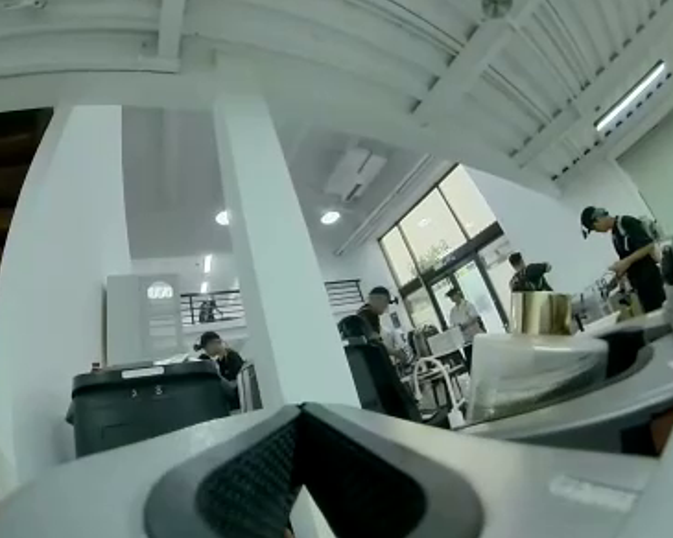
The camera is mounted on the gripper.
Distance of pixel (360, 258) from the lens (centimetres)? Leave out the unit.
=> 720.8
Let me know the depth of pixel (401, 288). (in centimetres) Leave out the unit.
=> 677.4
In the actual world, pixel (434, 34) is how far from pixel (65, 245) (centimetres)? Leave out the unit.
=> 248.6
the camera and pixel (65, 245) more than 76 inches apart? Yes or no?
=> No
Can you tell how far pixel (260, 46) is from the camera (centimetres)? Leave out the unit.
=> 131.1
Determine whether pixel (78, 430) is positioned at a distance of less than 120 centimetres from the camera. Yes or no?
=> Yes
